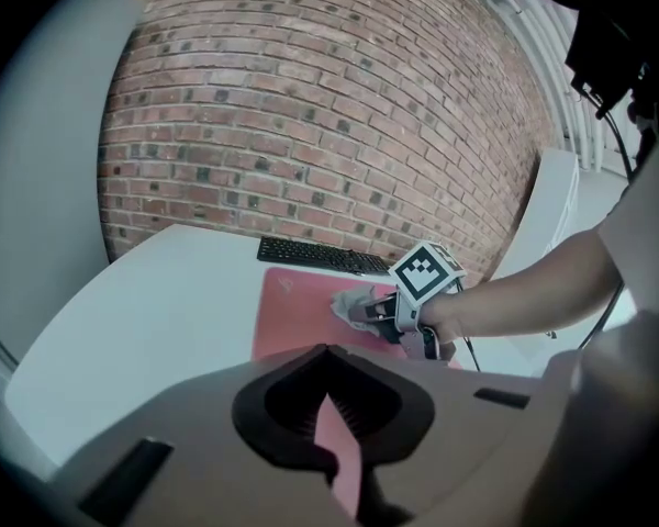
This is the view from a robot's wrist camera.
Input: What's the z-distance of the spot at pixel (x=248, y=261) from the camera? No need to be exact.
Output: 0.37m
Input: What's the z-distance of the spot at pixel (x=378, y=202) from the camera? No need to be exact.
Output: 0.56m
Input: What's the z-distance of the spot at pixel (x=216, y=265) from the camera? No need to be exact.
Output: 0.32m
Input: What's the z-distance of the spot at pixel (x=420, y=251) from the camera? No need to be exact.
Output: 0.20m
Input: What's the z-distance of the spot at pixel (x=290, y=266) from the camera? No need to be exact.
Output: 0.42m
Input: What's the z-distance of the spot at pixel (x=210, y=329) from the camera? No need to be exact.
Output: 0.19m
